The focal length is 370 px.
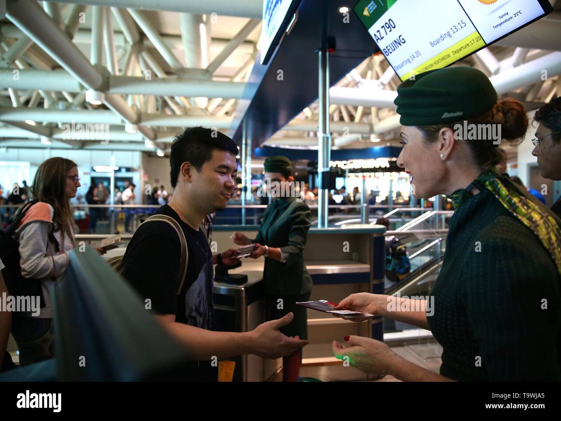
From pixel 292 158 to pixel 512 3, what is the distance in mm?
18279

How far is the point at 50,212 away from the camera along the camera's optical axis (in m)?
2.31

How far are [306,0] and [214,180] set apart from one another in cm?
261

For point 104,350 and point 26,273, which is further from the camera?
point 26,273

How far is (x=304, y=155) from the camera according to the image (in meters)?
20.5

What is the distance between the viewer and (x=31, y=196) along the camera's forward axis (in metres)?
2.55

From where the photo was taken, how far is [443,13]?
2546 millimetres

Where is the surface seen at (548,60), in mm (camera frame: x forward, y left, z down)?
(6610, -4737, -2660)

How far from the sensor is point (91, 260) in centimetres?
72

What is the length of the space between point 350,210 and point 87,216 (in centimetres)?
1098

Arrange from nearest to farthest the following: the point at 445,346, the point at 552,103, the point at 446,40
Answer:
the point at 445,346
the point at 552,103
the point at 446,40

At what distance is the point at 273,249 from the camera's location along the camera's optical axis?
2.86 m

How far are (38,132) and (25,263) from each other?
18.1 metres

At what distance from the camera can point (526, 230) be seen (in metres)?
0.83

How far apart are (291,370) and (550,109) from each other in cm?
257

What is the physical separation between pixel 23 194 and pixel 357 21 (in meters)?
16.9

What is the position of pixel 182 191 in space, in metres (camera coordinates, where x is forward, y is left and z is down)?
(1.55, 0.41, -0.08)

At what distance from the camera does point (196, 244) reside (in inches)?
57.1

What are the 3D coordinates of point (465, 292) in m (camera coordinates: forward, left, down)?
(0.87, -0.43, 0.19)

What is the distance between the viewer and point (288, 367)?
10.4 ft
